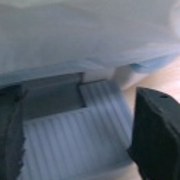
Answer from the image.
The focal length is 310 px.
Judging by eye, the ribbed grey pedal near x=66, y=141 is 102mm from the camera.
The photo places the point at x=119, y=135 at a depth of 106mm.
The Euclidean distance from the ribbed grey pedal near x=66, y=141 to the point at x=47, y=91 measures 22mm.
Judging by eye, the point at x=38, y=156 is 98mm from the camera.
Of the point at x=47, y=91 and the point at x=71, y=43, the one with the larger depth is the point at x=47, y=91.
